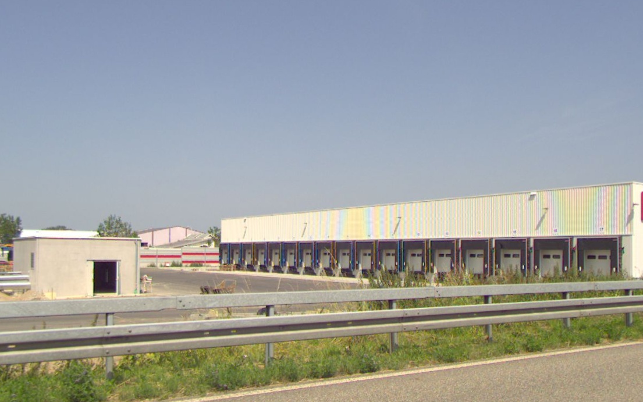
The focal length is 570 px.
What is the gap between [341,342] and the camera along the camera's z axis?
9.05m

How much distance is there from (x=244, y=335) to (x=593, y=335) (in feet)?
19.8

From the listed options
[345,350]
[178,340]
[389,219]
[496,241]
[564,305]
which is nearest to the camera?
[178,340]

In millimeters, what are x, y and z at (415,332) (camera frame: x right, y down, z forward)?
(1705, 2323, 10529)

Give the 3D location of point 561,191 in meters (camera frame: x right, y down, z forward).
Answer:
(21.04, -0.69, 52.23)

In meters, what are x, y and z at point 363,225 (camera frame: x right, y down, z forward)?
(5.17, 3.03, 71.99)

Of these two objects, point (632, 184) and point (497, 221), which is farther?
point (497, 221)

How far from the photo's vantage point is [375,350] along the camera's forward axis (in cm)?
746

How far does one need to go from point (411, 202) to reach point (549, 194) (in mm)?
16280

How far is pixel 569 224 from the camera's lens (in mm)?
51589

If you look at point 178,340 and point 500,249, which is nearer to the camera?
point 178,340

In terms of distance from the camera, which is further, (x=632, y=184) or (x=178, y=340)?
(x=632, y=184)

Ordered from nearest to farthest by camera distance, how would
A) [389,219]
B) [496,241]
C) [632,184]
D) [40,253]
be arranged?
[40,253], [632,184], [496,241], [389,219]

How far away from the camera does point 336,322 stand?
7260 mm

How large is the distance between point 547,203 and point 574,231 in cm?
378

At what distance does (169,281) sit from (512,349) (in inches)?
1678

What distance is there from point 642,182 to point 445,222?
18.6m

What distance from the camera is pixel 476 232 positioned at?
5803cm

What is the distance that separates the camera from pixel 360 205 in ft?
238

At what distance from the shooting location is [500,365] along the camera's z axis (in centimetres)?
703

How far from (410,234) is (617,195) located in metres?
21.9

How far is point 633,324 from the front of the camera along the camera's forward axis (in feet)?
34.3

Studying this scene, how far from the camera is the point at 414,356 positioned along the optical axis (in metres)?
7.43
